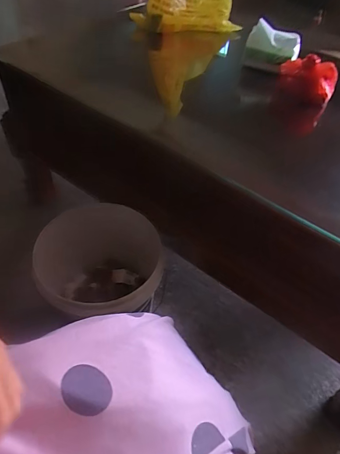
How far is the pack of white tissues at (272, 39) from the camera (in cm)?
93.2
